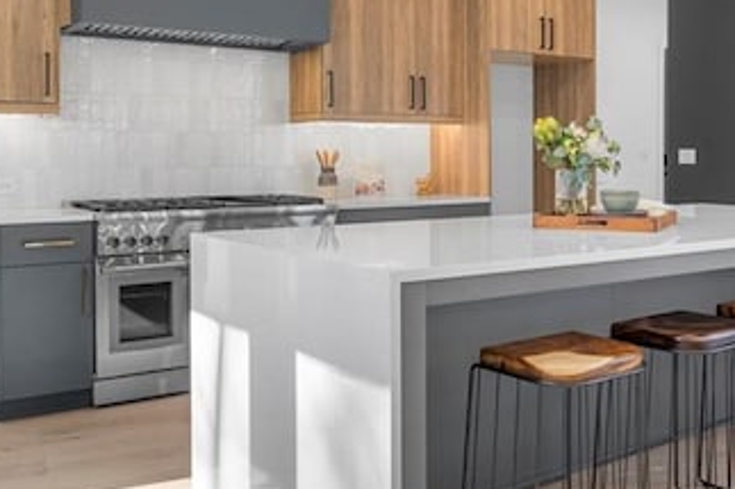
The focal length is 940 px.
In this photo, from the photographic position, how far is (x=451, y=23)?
5.58 meters

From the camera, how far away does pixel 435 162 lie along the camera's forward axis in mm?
5921

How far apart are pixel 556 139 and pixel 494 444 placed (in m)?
0.99

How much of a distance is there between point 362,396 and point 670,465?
1.60 metres

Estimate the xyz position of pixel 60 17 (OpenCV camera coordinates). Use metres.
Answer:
(-1.38, -1.04, 4.40)

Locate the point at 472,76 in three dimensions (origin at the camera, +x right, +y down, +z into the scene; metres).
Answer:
(0.63, -1.01, 5.57)

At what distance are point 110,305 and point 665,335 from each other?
2.58 m

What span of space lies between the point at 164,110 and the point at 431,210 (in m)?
1.53

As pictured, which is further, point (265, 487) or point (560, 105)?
point (560, 105)

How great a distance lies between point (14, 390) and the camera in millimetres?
4199

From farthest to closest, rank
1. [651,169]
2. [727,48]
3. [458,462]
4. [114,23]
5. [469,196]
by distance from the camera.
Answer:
[651,169], [727,48], [469,196], [114,23], [458,462]

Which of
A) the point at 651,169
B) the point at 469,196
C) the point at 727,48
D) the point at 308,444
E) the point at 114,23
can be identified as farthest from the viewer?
the point at 651,169

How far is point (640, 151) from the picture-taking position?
863cm

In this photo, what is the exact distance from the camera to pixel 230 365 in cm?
288

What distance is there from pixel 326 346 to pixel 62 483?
4.92 ft

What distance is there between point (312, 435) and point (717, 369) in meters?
1.89

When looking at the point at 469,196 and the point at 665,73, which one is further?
the point at 665,73

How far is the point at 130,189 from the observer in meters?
5.02

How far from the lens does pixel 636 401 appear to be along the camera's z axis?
3.30 m

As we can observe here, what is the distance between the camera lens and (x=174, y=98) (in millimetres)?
5095

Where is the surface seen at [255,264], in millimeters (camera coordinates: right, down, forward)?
(-304, 53, 2692)

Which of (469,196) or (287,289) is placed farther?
(469,196)

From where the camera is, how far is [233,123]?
208 inches
